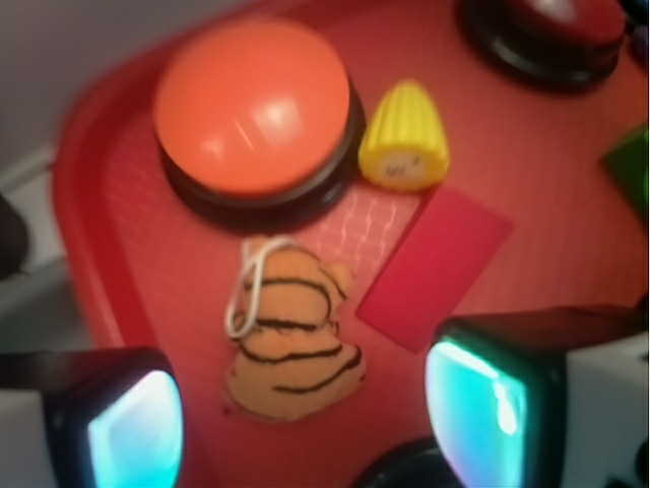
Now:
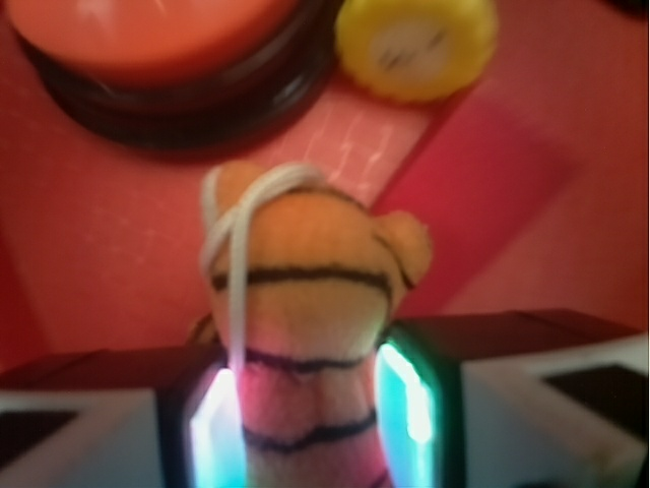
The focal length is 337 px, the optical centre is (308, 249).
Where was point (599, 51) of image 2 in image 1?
[536, 126]
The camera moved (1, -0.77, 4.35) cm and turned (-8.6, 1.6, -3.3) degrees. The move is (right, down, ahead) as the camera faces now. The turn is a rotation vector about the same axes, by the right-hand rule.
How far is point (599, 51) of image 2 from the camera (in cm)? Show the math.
Same point in image 1: (536, 126)
Lens distortion: too large to triangulate
Depth by eye ≈ 9.2 cm
